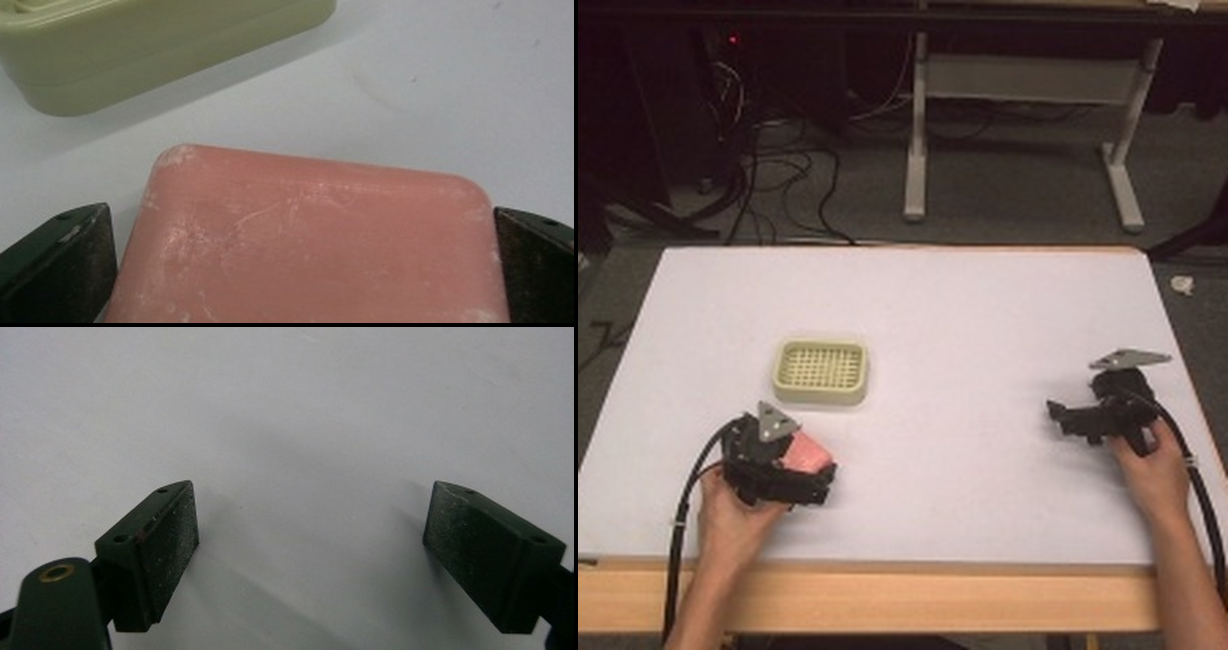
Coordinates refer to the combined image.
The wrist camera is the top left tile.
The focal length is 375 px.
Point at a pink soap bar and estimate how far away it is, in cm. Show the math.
Position in the image: (308, 282)
Edges: (122, 263), (508, 308)
Span in pixels = √((508 − 122)² + (308 − 263)²) = 389 px
Actual span ≈ 7.0 cm
Distance from the camera = focal length × actual span ÷ span in pixels = 375 × 7.0 ÷ 389 = 6.7 cm
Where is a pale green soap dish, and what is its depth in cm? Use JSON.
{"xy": [144, 41], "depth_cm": 11.4}
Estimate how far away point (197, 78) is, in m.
0.131
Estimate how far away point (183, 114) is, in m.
0.124
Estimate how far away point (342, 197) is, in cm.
7.7
